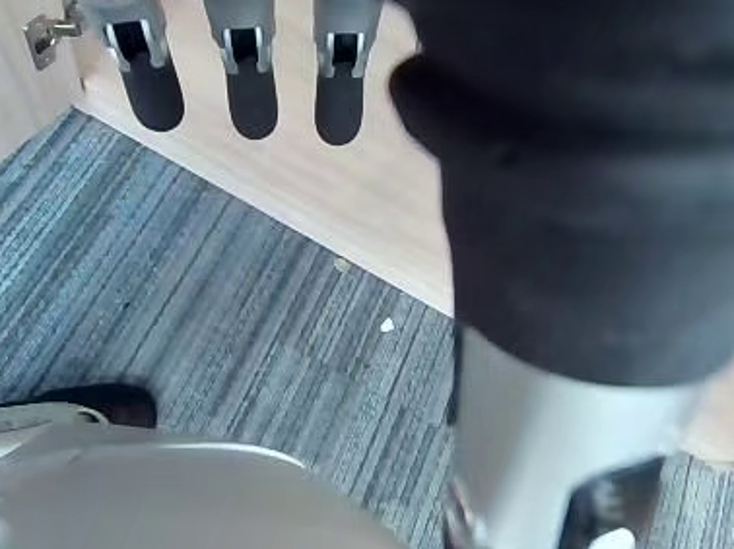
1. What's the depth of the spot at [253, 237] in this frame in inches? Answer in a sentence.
Along the camera's viewing axis, the spot at [253, 237] is 25.5 inches out.
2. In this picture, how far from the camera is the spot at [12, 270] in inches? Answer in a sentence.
Measured from the camera, the spot at [12, 270] is 22.1 inches away.
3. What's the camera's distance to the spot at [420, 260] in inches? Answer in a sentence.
From the viewpoint of this photo, the spot at [420, 260] is 25.6 inches away.
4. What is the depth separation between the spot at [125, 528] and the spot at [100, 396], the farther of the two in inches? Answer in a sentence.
The depth gap between the spot at [125, 528] and the farther spot at [100, 396] is 19.2 inches.
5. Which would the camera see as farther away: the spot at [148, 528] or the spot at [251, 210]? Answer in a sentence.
Comparing how far the spot at [148, 528] and the spot at [251, 210] are from the camera, the farther is the spot at [251, 210].
